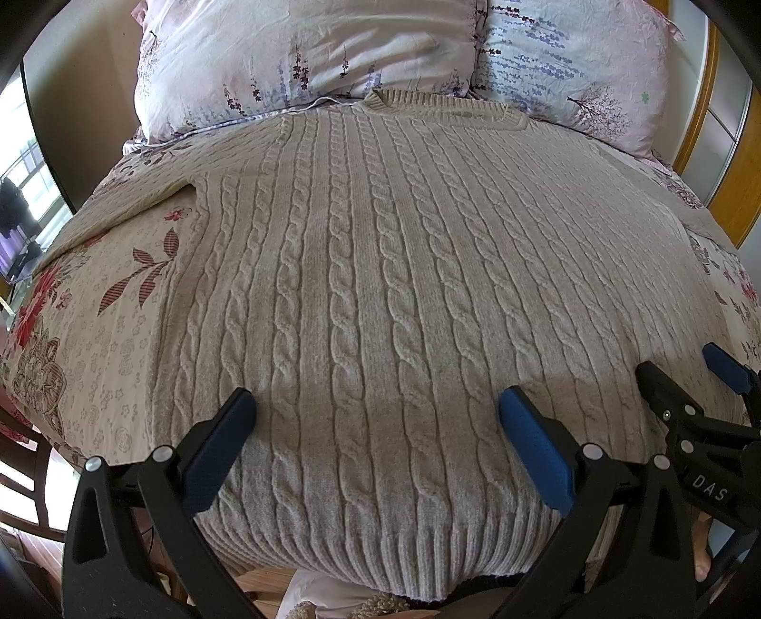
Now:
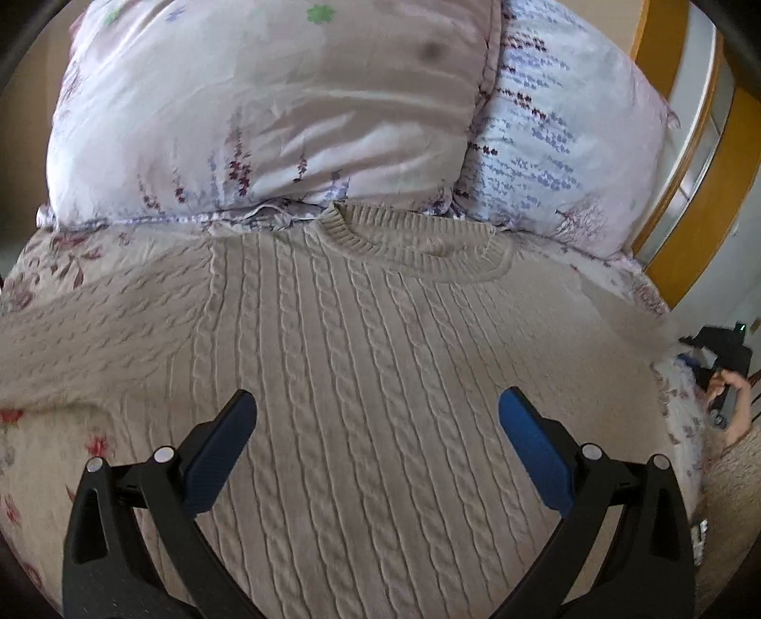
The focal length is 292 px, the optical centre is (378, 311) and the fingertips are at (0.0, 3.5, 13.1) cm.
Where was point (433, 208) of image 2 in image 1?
[453, 92]
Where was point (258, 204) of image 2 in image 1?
[316, 97]
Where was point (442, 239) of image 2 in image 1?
[462, 109]
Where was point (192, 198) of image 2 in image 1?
[266, 96]
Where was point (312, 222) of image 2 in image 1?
[357, 103]
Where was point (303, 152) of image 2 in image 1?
[344, 56]
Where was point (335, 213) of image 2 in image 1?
[374, 95]
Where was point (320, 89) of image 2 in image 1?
[349, 16]
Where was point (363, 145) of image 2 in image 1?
[387, 48]
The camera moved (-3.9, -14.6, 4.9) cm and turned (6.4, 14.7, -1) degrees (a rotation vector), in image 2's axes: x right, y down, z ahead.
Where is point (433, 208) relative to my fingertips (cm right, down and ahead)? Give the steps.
Match in image 1: (453, 92)
Lens distortion: too large to triangulate
Estimated depth: about 30.7 cm
Right of the camera: about 6.1 cm
Down from the camera: about -11.4 cm
Offset = (right, down, depth) - fingertips = (6.1, -11.4, 30.7) - (0.0, 3.5, 13.1) = (6.1, -14.9, 17.6) cm
Between the fingers? no
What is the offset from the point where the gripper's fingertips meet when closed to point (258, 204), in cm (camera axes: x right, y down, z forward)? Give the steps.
Match in image 1: (316, 97)
Lens distortion: too large to triangulate
Estimated depth: about 26.1 cm
Right of the camera: about -12.0 cm
Down from the camera: about -10.7 cm
Offset = (right, down, depth) - fingertips = (-12.0, -10.7, 26.1) - (0.0, 3.5, 13.1) = (-12.0, -14.2, 13.0) cm
Between the fingers? no
